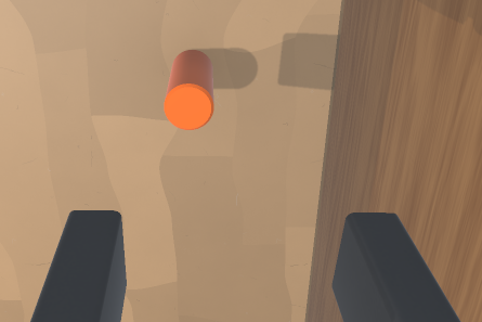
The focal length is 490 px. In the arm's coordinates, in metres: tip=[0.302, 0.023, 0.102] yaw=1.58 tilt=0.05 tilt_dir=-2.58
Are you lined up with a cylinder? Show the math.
Cylinder: pixel (190, 91)
Where the gripper would land: (218, 62)
Gap right in the image ≈ -0.013 m
Gap up in the image ≈ 0.003 m
Image right, in the arm's axes = (cos(yaw), sin(yaw)) = (cos(1.58), sin(1.58)) = (-0.009, 1.000)
Image up, in the arm's axes = (-sin(yaw), cos(yaw)) = (-1.000, -0.009)
Move = gap right · image right + gap up · image up = -0.013 · (-0.009, 1.000) + 0.003 · (-1.000, -0.009) = (-0.003, -0.013) m
Target = tip + move = (0.302, 0.023) + (-0.003, -0.013) = (0.299, 0.010) m
Distance to move = √((-0.003)² + (-0.013)²) = 0.013 m
Lined up (within 0.02 m)? 0.013 < 0.02, so yes
